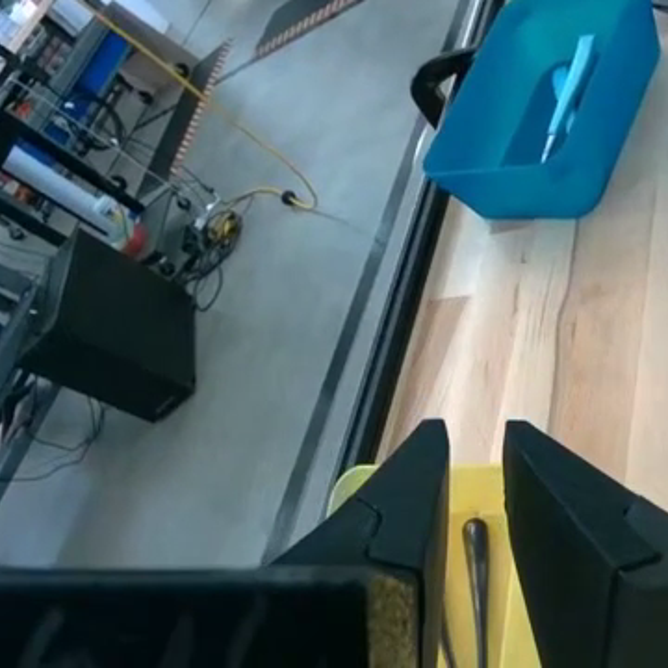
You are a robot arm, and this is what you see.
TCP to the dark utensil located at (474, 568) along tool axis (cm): 18.2
